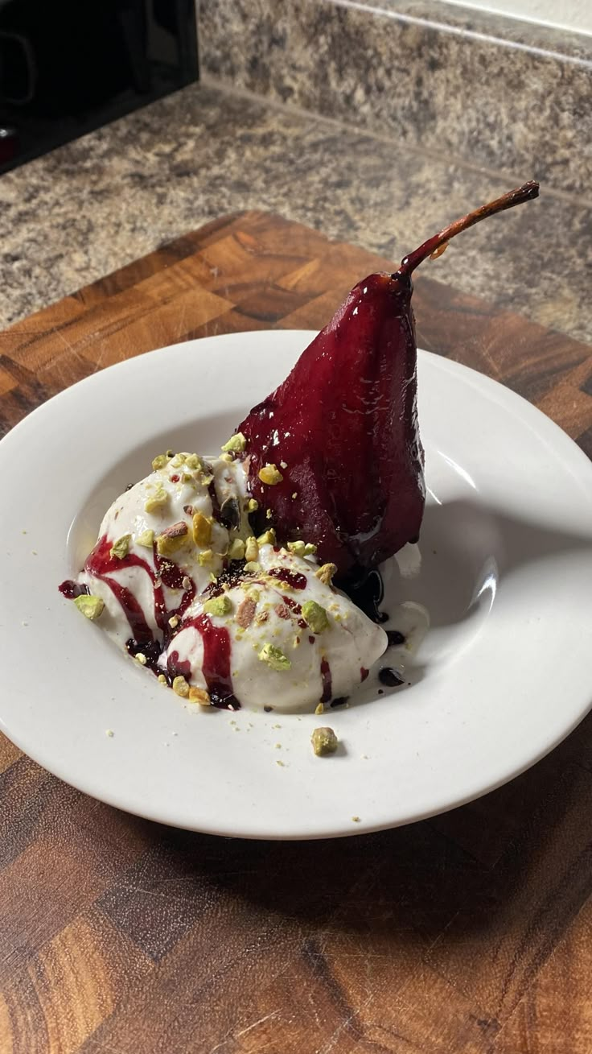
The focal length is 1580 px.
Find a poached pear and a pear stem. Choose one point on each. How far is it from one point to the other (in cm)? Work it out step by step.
Poached pear: pixel (351, 423), depth ≈ 40.6 cm
Pear stem: pixel (465, 225), depth ≈ 38.6 cm
Gap in the image plane ≈ 5.4 cm
Depth gap = 40.6 − 38.6 = 2.0 cm
Straight-line distance = √(gap in the image plane² + depth gap²) = √(5.4² + 2.0²) = 5.8 cm
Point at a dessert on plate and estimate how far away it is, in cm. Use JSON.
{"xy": [279, 519], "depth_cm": 42.0}
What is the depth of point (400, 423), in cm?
40.9
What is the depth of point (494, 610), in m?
0.406
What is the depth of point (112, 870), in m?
0.369
